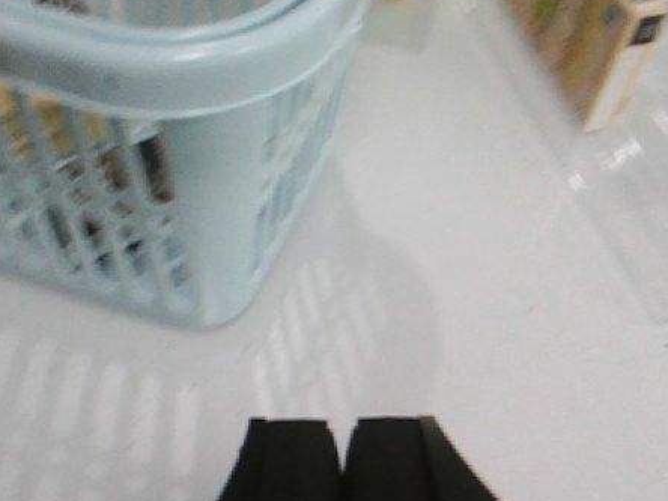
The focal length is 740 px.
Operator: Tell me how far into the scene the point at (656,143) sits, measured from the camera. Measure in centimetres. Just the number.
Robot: 47.9
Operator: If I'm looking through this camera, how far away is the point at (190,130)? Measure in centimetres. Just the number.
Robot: 24.9
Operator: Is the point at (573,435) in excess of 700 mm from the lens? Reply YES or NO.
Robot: NO.
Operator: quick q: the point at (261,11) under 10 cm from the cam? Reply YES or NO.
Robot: NO.
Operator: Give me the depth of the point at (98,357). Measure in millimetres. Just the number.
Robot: 362
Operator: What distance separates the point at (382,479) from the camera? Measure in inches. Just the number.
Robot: 3.8
